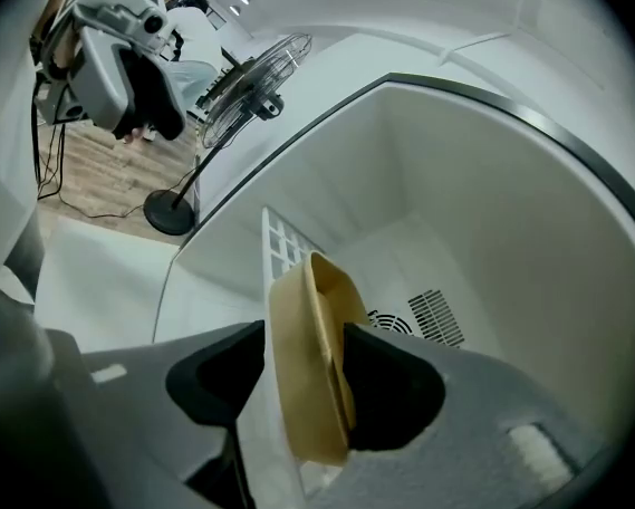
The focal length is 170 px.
Comparing how far the surface at (174, 297) and the surface at (425, 116) are from the camera, the nearer is the surface at (425, 116).
Of the surface at (311, 365) and the surface at (229, 269), the one farther from the camera is the surface at (229, 269).
In this photo, of the surface at (233, 211) and the surface at (296, 115), the one closer to the camera is the surface at (233, 211).
The surface at (311, 365) and the surface at (233, 211) sit about 7.6 in from each other.
